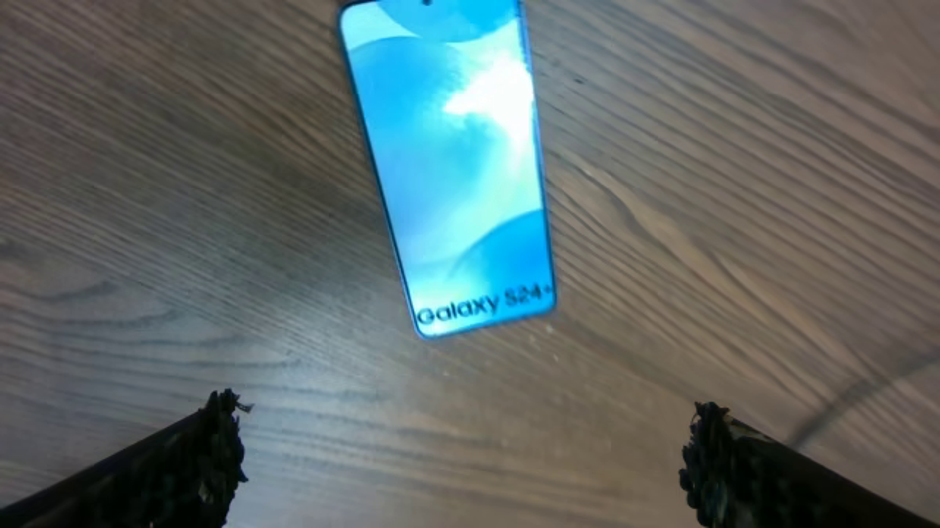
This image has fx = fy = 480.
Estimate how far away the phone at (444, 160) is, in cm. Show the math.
Real size ≈ 7.5 cm
Endpoints: (376, 172), (539, 145)
Apparent size = √((539 - 376)² + (172 - 145)²) = 165 px
Depth = focal length · real size / apparent size = 480 · 7.5 / 165 = 21.8 cm
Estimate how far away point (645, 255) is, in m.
0.26
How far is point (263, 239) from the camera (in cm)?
22.5
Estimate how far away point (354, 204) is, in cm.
22.5
